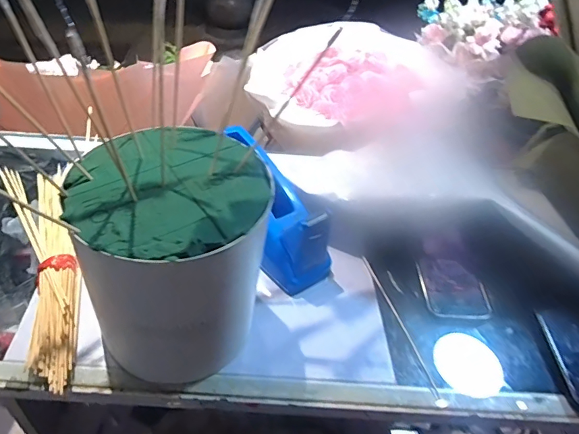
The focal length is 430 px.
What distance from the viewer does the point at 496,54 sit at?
1.301 metres

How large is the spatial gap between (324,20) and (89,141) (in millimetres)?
766

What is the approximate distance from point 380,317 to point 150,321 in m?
0.275

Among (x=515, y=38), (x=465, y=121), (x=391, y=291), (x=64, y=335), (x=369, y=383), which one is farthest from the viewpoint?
(x=515, y=38)

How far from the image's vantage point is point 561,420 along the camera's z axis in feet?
1.563

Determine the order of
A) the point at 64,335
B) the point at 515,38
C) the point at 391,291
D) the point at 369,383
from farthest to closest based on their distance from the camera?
the point at 515,38 > the point at 391,291 > the point at 369,383 > the point at 64,335

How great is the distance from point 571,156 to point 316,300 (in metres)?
0.526

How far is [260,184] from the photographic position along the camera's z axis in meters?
0.364

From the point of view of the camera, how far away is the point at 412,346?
498 mm

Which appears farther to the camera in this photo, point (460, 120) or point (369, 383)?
point (460, 120)

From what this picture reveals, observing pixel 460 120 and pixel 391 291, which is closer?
pixel 391 291

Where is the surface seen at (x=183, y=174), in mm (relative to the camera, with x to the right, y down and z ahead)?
(-92, -37, 359)

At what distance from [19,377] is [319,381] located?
296 mm

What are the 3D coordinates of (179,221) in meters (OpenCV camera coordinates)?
(-0.086, 0.003, 0.324)

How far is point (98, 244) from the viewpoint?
29.6 centimetres

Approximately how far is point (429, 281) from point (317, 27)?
2.747 ft

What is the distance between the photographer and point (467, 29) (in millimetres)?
1321

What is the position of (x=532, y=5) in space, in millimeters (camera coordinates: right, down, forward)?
(677, -602, 1255)

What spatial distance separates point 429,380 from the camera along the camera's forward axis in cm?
47.5

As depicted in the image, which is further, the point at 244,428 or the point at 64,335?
the point at 244,428

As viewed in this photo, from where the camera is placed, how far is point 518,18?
4.261 feet

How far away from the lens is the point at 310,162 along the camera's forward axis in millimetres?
727

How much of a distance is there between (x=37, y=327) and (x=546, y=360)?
1.767 ft
